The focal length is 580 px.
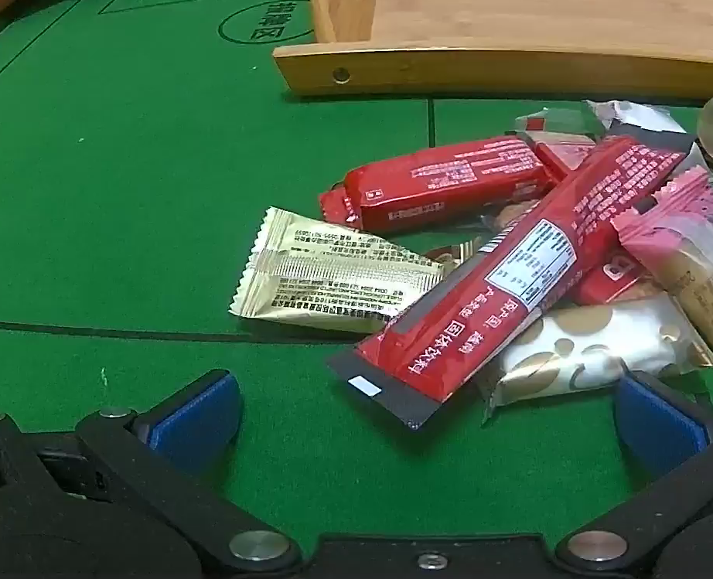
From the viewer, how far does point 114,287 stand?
20.3cm

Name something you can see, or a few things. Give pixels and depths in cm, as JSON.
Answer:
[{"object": "gold packet", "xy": [327, 268], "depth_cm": 18.1}, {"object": "pink-wrapped cake", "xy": [706, 268], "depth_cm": 15.2}, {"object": "long red bar", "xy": [513, 276], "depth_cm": 15.7}]

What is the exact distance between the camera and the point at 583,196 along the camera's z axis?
174 millimetres

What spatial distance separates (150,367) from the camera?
7.01 inches

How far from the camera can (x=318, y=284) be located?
7.01 inches

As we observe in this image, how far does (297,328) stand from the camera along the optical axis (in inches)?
7.21

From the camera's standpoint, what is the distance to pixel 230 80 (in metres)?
0.302

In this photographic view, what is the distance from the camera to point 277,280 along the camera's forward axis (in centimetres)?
18.2

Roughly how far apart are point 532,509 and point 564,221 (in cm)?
8.6

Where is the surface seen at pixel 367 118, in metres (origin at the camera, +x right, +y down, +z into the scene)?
(0.004, -0.080, 0.263)

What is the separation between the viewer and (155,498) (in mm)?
74

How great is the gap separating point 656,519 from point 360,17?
0.310 metres

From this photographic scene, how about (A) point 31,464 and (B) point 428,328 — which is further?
(B) point 428,328

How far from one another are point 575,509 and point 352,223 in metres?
0.119

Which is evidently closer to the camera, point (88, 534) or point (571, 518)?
point (88, 534)

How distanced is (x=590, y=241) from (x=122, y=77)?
295 mm

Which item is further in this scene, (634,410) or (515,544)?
(634,410)

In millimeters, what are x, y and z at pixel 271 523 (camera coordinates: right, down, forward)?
(-23, 61, 142)
